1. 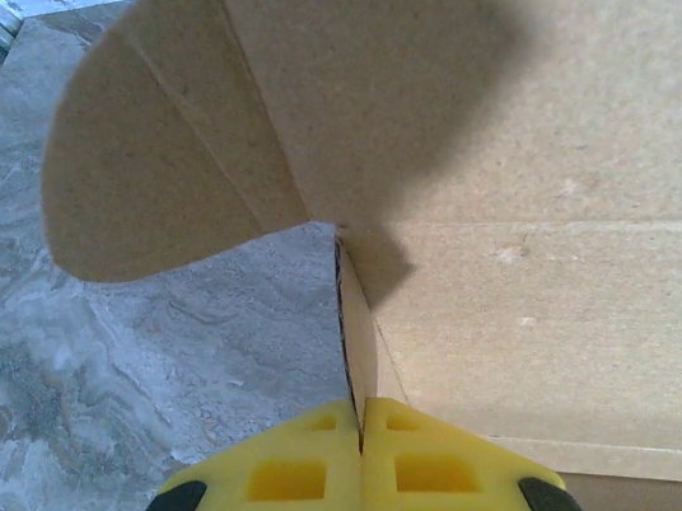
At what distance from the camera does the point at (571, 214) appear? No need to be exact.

Approximately 68 mm

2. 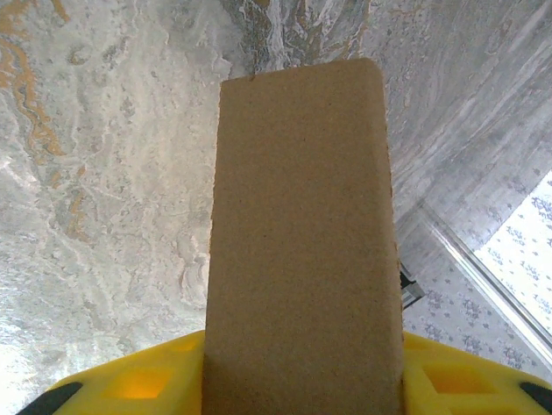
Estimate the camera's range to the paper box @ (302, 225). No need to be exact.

Approximately 75 mm

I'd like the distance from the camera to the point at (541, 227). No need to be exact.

Approximately 622 mm

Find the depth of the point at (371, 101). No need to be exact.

Approximately 79 mm

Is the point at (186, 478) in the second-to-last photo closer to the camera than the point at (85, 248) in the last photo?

Yep

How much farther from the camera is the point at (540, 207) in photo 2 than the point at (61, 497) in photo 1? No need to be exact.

321 mm

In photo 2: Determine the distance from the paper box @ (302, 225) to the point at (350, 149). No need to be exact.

Approximately 20 mm

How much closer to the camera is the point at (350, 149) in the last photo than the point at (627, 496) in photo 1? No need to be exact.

114 mm

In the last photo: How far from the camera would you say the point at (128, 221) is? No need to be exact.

Approximately 169 mm

